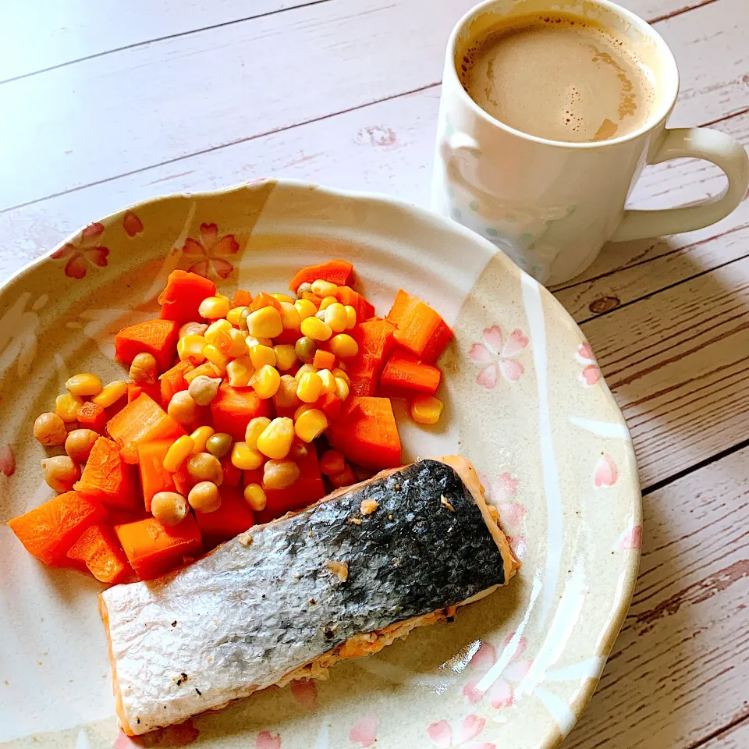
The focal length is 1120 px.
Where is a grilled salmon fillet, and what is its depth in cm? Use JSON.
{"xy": [305, 593], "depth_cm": 34.5}
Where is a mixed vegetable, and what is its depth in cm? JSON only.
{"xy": [227, 419], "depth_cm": 37.8}
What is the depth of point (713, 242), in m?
0.444
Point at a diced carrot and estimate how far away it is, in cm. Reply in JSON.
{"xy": [57, 526], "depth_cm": 35.5}
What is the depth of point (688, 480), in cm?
39.1
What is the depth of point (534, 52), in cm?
39.4
